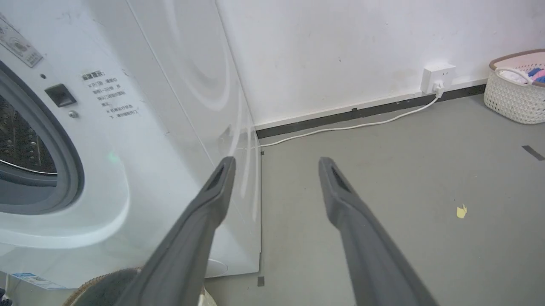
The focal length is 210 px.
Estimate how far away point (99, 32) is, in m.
0.158
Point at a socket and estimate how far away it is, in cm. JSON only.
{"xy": [437, 76], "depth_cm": 71.0}
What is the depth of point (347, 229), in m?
0.075
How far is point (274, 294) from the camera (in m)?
0.444
